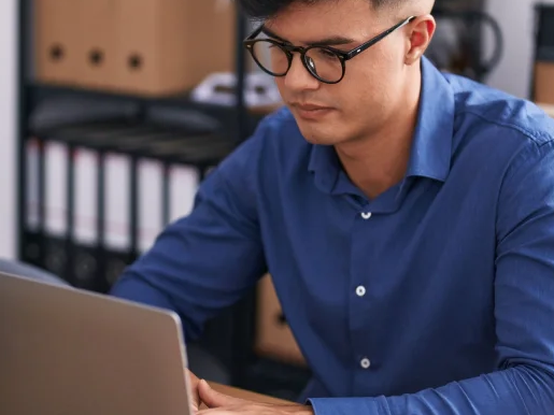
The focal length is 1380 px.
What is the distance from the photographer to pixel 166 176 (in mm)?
3243

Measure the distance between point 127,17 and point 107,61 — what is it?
0.14 metres

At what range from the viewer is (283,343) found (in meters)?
3.25

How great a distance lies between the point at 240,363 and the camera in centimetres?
330

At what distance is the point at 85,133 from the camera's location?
3.50 meters

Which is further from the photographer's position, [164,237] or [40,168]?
[40,168]

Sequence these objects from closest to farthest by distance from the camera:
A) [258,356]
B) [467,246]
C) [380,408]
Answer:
[380,408] < [467,246] < [258,356]

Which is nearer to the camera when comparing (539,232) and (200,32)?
(539,232)

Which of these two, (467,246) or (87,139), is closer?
(467,246)

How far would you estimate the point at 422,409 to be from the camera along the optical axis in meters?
1.41

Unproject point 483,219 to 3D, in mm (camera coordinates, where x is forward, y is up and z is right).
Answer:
(1658, -15, 246)

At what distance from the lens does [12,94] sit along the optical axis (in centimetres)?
363

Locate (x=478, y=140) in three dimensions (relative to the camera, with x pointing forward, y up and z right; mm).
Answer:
(1685, 82, 244)

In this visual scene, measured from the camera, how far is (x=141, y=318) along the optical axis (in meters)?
1.20

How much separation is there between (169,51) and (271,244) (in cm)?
157

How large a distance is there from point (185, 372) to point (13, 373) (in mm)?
232

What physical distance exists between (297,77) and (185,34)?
1838 mm

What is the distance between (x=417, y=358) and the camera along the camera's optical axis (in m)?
1.74

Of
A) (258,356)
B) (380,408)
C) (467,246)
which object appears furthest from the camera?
(258,356)

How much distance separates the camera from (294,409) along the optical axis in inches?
57.6

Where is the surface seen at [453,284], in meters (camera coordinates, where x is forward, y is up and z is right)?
(1.69, -0.09, 0.21)

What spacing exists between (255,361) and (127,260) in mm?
395

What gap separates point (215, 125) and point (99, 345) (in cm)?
239
